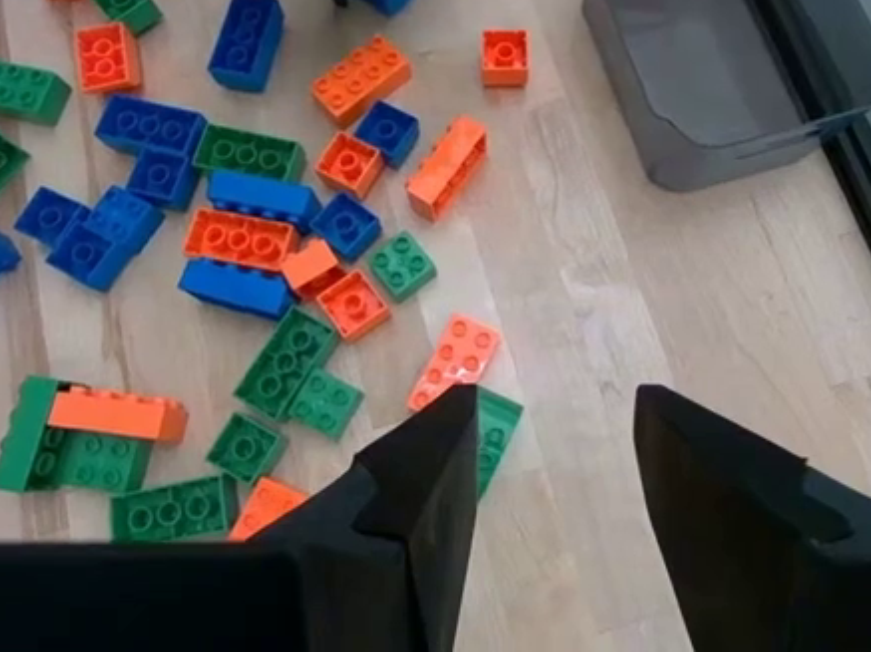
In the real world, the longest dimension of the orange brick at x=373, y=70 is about 6.5 cm.
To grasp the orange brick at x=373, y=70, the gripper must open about 3.4 cm.
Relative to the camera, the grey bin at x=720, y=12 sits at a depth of 48.1 cm.
